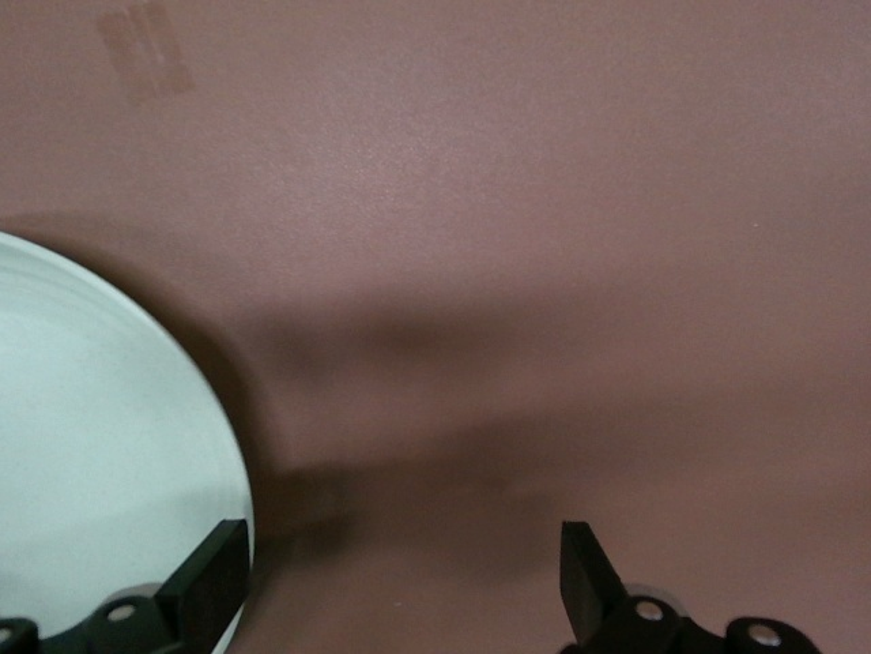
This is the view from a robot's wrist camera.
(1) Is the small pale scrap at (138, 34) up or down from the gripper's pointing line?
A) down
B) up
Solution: B
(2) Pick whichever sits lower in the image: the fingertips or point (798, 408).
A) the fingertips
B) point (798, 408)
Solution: A
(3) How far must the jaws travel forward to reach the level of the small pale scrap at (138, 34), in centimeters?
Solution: 2.0 centimeters.
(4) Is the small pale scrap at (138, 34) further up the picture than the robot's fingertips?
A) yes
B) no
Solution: A
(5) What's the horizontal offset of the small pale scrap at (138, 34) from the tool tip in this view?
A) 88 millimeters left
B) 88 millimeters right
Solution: A
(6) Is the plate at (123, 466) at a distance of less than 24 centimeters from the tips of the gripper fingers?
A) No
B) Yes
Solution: B
